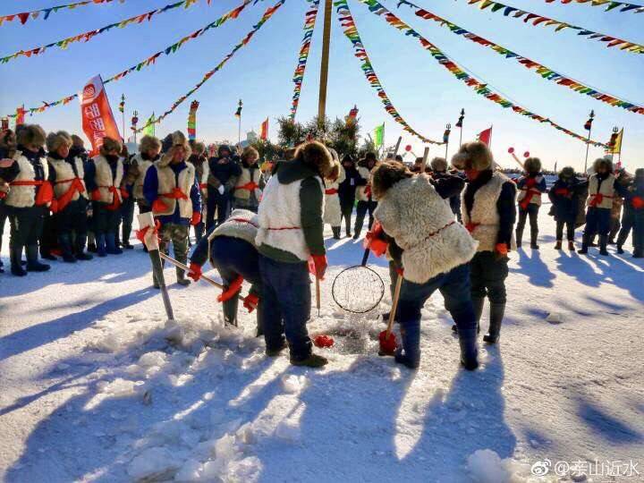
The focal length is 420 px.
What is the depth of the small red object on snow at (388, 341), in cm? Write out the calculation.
Opposite edges: (387, 330), (387, 355)
Real size ≈ 22.2 cm
Size in pixels = 355 - 330 = 25 px
Distance = focal length * real size / size in pixels = 420 * 22.2 / 25 = 373.0 cm
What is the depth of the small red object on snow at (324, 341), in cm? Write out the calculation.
Opposite edges: (312, 341), (334, 341)
Real size ≈ 19.4 cm
Size in pixels = 334 - 312 = 22 px
Distance = focal length * real size / size in pixels = 420 * 19.4 / 22 = 370.4 cm
